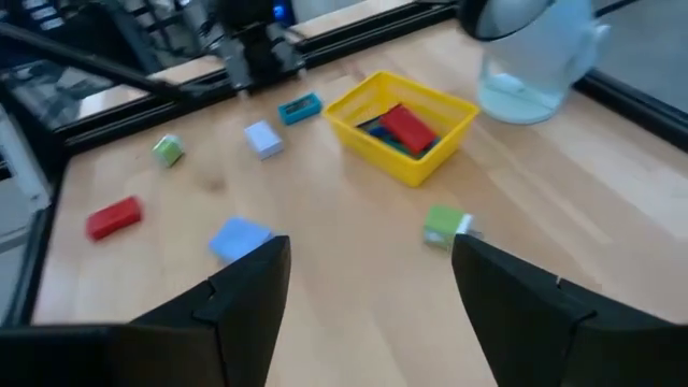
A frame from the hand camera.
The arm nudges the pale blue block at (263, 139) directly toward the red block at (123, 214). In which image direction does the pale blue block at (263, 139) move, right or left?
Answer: Left
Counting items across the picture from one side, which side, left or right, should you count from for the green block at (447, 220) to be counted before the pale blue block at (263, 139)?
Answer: Right
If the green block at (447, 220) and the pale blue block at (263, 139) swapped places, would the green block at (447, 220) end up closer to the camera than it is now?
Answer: No
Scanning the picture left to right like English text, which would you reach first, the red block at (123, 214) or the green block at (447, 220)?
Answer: The red block
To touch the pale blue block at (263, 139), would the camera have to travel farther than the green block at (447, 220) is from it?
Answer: Yes
